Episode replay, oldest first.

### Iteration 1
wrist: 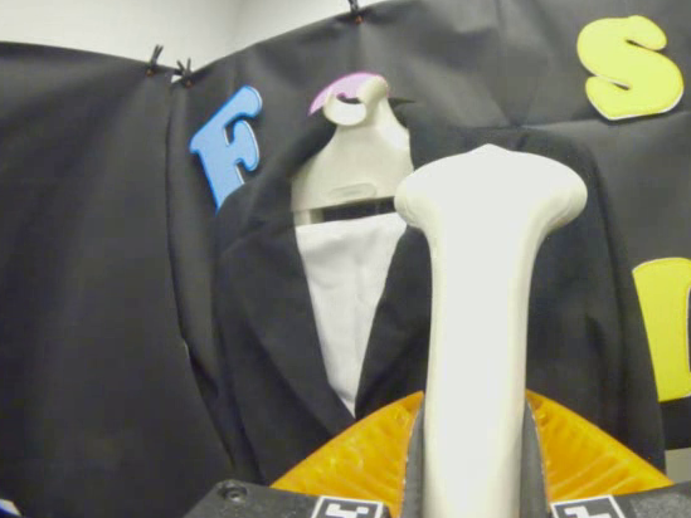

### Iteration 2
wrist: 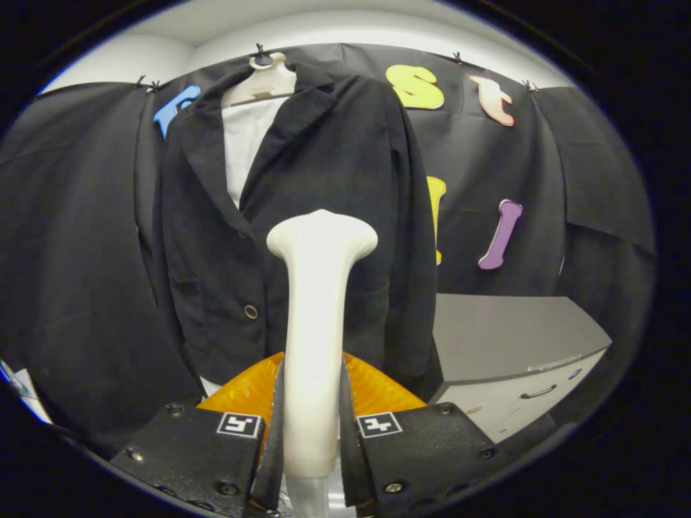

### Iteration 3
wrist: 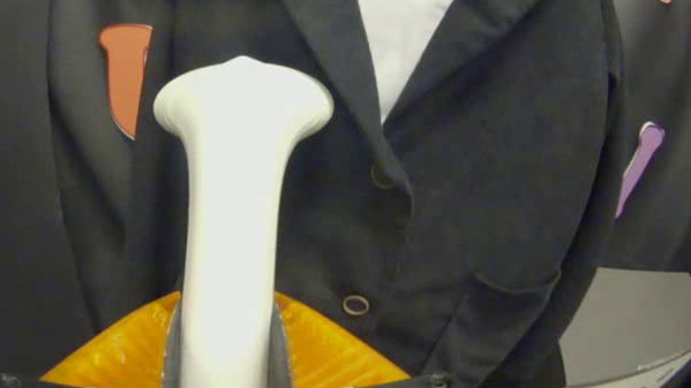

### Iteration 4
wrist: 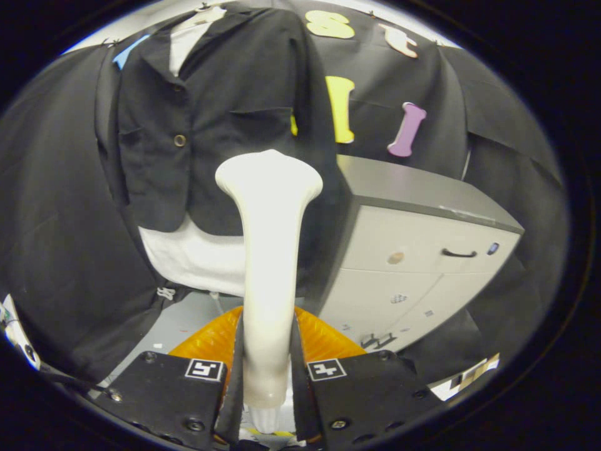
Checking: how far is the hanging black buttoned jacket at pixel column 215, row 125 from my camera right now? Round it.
Maybe 25cm.

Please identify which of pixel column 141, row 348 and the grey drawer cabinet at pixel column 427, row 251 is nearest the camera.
Pretty sure it's the grey drawer cabinet at pixel column 427, row 251.

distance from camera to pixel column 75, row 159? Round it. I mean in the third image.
The depth is 71cm.

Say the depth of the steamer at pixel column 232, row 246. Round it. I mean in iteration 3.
Estimated at 12cm.

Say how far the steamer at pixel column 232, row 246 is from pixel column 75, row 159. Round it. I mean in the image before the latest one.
They're about 85cm apart.

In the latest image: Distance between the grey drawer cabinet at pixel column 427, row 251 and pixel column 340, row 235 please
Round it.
The distance is about 19cm.

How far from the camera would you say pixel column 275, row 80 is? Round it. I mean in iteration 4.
24cm from the camera.

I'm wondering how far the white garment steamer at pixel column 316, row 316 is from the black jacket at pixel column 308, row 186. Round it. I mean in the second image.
I get 19cm.

